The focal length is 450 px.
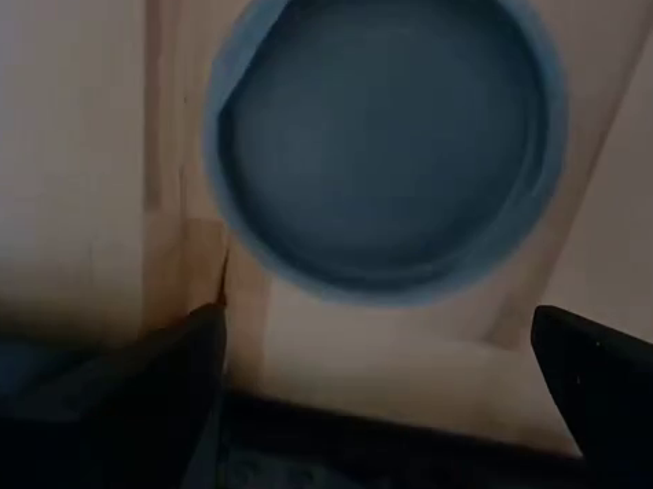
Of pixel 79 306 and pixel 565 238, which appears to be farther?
pixel 79 306

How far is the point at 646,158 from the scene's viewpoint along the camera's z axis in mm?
138

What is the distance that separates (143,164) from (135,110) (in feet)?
0.058

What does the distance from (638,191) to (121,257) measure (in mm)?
184

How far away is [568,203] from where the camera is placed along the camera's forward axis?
0.147 meters

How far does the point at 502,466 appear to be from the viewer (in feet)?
0.595

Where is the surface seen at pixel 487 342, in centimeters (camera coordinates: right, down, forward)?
(6.3, 3.8, 17.1)

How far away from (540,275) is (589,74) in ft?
0.224

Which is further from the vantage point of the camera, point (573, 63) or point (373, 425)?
point (373, 425)

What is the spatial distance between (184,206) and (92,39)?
0.058m

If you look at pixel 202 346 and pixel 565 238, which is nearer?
pixel 202 346

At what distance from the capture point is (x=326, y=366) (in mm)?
181

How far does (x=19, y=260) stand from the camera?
0.174 m

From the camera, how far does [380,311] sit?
169 mm

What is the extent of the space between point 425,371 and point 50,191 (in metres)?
0.156

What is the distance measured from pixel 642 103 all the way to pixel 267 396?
0.568 feet

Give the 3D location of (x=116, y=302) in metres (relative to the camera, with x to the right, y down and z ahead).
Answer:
(-0.082, 0.023, 0.178)

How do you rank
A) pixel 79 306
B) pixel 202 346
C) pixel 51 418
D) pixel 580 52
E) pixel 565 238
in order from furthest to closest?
pixel 79 306
pixel 565 238
pixel 580 52
pixel 202 346
pixel 51 418

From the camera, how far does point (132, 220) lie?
0.163 m

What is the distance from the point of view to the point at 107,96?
0.147 meters

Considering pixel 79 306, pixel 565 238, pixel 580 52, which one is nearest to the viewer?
pixel 580 52

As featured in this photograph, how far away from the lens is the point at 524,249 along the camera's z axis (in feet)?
0.506

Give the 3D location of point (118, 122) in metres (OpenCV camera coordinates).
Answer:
(-0.068, -0.040, 0.150)
